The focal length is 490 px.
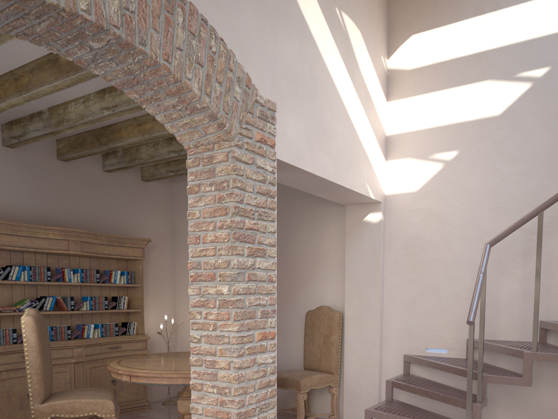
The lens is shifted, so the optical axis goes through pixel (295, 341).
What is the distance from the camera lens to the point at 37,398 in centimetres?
363

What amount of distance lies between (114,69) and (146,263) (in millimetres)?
3710

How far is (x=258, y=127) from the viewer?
10.1 feet

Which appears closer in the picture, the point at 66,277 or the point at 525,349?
the point at 525,349

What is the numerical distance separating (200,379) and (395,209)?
2.73 m

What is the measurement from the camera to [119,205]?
5681mm

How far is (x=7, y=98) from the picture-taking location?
11.5 ft

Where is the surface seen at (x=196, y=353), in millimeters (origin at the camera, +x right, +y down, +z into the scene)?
(-635, 78, 3176)

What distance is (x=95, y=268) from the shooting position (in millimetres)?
5409

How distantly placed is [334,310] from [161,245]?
2.53 metres

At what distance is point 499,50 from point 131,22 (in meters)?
3.33

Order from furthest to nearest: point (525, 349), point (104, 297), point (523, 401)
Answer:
point (104, 297), point (523, 401), point (525, 349)

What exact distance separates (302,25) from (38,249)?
3036 mm

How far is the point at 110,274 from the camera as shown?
5384 millimetres

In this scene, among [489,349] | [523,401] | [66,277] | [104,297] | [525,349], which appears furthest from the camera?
[104,297]

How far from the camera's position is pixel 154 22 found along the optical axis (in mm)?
2350

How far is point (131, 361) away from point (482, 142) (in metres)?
3.66

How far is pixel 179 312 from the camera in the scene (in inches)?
255

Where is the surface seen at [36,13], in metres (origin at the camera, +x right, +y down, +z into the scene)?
(-1.05, -1.32, 2.00)

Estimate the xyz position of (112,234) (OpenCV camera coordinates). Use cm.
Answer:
(-208, -122, 562)

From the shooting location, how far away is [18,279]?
4549mm

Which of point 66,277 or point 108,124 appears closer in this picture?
point 108,124
